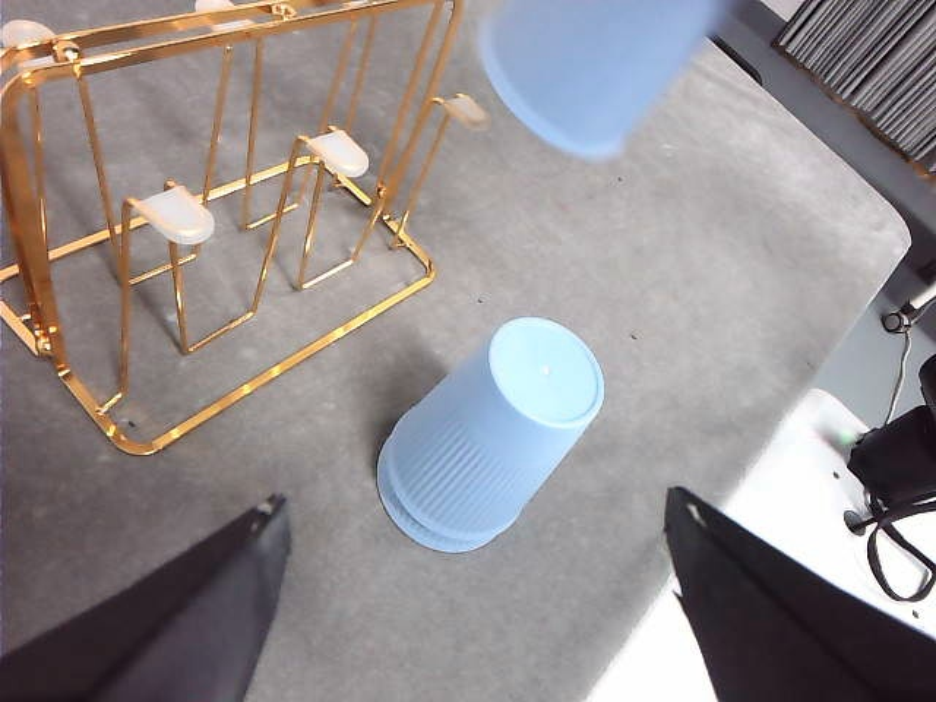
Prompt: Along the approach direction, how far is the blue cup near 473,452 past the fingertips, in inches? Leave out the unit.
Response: 6

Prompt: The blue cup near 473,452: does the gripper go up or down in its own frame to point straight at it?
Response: down

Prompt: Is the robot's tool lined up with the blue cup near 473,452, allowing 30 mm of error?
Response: no

